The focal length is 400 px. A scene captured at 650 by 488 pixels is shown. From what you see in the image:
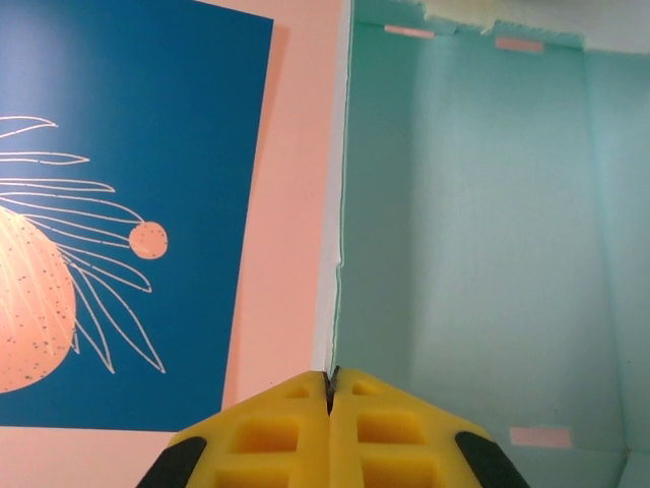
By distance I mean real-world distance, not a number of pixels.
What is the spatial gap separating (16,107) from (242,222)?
0.223 meters

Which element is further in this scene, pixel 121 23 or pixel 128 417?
pixel 128 417

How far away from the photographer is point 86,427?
38.6 centimetres

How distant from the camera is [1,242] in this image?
0.361 meters

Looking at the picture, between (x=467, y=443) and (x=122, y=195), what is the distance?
0.390 m

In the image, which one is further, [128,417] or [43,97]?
[128,417]

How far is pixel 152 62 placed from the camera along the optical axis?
1.221 ft

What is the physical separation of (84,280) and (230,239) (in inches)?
5.54

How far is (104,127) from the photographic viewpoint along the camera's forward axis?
37.0 cm

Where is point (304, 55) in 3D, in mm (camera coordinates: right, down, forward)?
(-21, -187, 395)

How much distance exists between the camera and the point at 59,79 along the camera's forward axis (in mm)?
359

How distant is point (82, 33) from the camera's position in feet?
1.181

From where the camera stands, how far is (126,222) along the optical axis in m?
0.379

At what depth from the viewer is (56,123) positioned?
0.362 metres

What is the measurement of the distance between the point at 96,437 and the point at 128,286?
154mm

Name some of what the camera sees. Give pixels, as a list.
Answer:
- paper box (477, 234)

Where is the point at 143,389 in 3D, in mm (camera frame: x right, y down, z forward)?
(-180, 145, 393)
